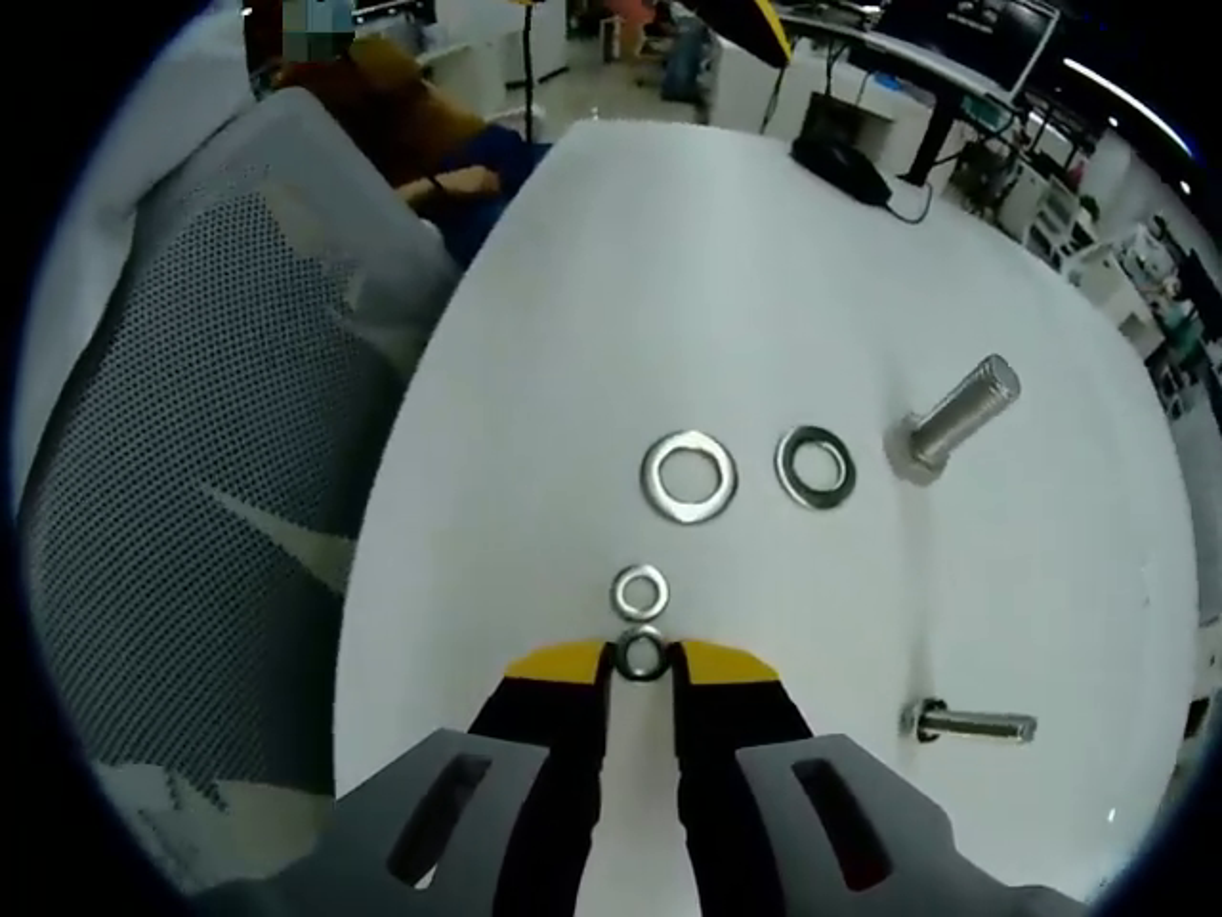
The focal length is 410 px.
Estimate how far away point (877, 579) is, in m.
0.13
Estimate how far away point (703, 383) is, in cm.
16.7
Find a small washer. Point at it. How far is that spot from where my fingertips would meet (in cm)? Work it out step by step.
Where the fingertips would meet: pixel (637, 651), depth ≈ 12.5 cm
Small washer: pixel (642, 572), depth ≈ 13.4 cm
Ahead = object depth − fingertip depth = 13.4 − 12.5 = 0.9 cm
Right of the fingertips ≈ 0.2 cm
Down from the fingertips ≈ -2.6 cm
Total distance = √(ahead² + right² + down²) = √(0.9² + 0.2² + (-2.6)²) = 2.8 cm
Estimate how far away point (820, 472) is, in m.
0.15
